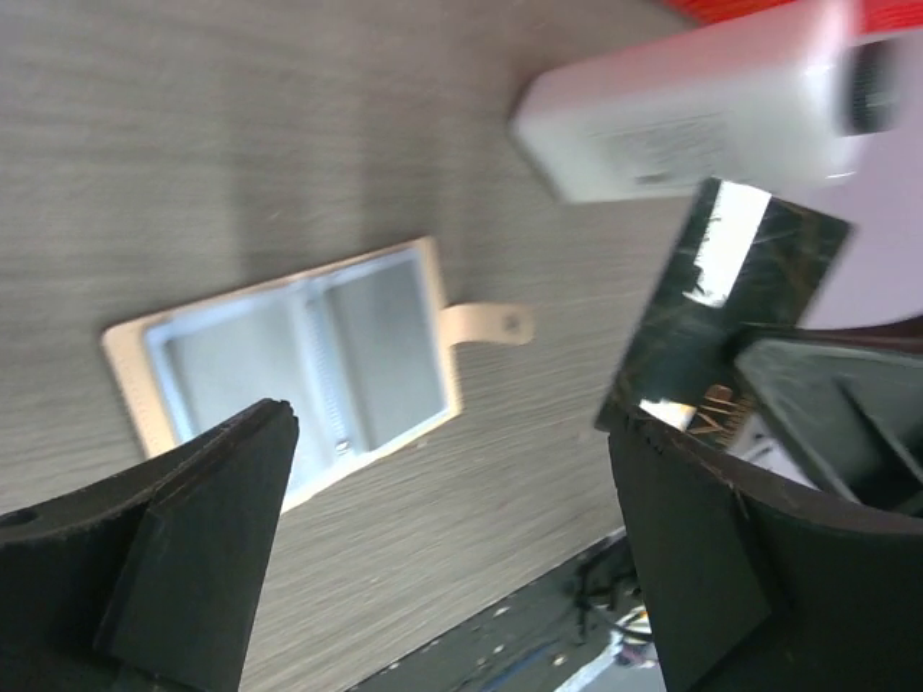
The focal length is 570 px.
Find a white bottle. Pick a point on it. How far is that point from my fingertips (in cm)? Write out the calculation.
Where the fingertips would meet: at (450, 418), depth ≈ 14.9 cm
White bottle: at (760, 100), depth ≈ 23.5 cm
Ahead = object depth − fingertip depth = 23.5 − 14.9 = 8.6 cm
Right of the fingertips ≈ 12.8 cm
Down from the fingertips ≈ -12.3 cm
Total distance = √(ahead² + right² + down²) = √(8.6² + 12.8² + (-12.3)²) = 19.7 cm
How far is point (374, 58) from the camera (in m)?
0.27
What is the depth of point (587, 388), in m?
0.42
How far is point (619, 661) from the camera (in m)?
0.52
